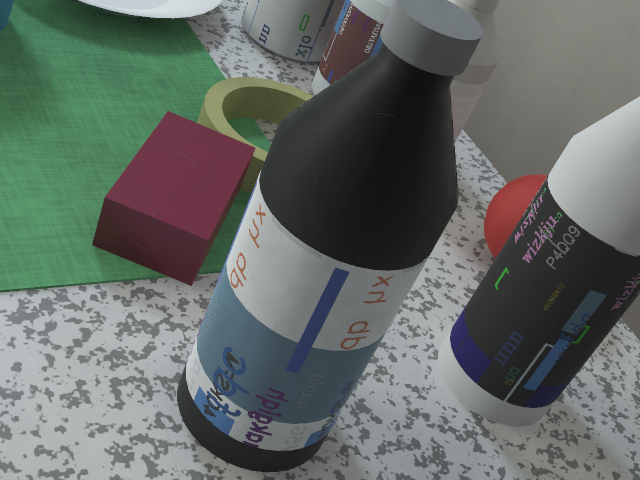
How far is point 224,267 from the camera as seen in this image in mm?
346

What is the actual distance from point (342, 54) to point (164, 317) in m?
0.266

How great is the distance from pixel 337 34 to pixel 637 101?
0.280 metres

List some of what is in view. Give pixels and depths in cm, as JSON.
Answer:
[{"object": "block", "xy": [173, 198], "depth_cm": 43.6}]

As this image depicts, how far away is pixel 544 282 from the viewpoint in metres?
0.397

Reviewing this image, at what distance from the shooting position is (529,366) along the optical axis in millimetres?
419

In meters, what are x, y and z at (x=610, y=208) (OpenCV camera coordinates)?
(0.120, -0.013, 0.368)

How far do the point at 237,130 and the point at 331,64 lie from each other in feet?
0.322

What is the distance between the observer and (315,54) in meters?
0.661

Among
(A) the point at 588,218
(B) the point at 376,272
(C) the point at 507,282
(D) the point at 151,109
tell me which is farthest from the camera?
(D) the point at 151,109

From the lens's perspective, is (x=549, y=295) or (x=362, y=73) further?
(x=549, y=295)

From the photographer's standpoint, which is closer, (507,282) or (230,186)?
(507,282)

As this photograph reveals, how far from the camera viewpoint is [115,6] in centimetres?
61.9

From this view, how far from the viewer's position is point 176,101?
1.844ft

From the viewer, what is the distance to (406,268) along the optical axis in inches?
12.23

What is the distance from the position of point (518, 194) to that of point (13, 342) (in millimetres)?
294

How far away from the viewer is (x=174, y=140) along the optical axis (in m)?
0.473

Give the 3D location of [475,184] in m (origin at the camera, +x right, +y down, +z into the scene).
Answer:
(0.108, -0.038, 0.619)
